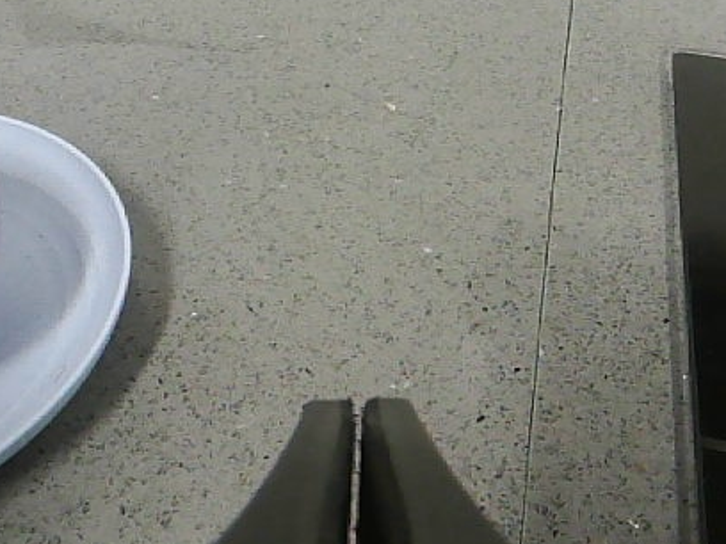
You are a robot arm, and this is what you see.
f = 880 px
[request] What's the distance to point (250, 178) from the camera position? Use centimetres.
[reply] 43.6 centimetres
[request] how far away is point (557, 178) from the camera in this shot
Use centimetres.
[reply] 44.2 centimetres
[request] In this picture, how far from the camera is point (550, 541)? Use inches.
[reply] 11.9 inches
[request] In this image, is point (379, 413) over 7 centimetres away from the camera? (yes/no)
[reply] yes
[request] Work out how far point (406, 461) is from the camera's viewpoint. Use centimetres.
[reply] 9.8 centimetres
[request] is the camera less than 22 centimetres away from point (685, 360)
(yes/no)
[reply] no
